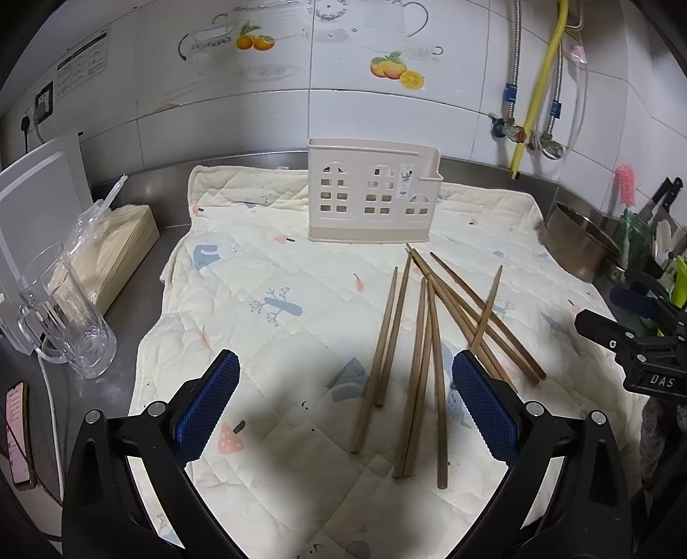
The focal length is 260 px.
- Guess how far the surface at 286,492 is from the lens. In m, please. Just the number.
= 0.138
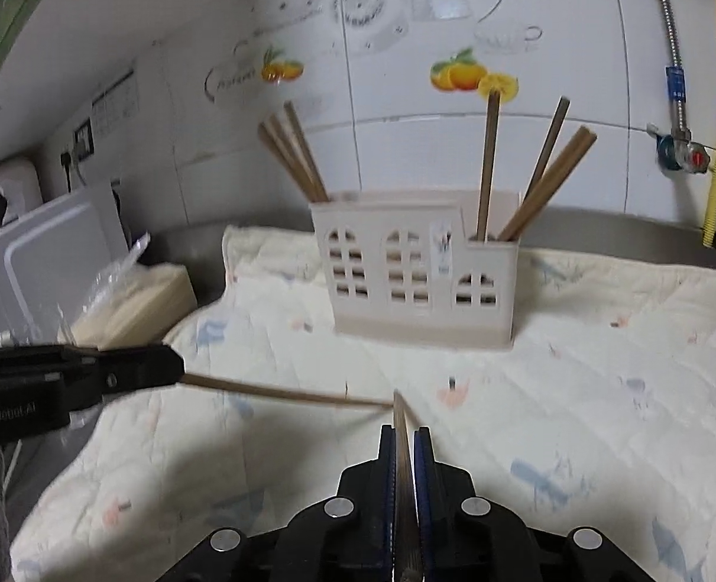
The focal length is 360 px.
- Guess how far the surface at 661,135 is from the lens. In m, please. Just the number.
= 0.283
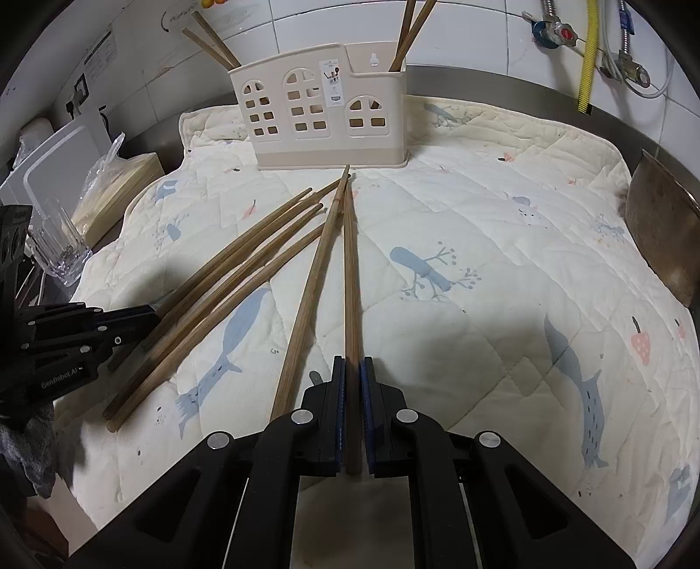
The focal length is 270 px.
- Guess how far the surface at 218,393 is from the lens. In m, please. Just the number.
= 0.125
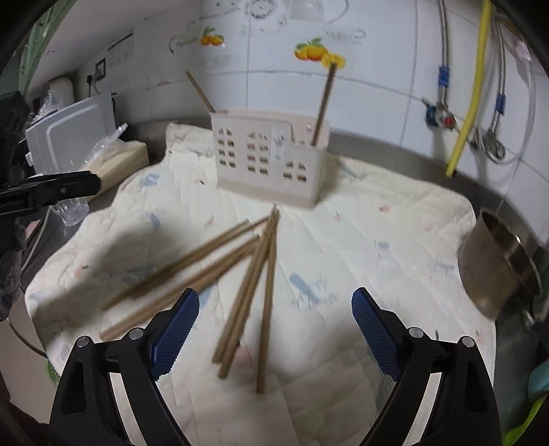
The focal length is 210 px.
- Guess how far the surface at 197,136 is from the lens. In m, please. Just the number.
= 0.424
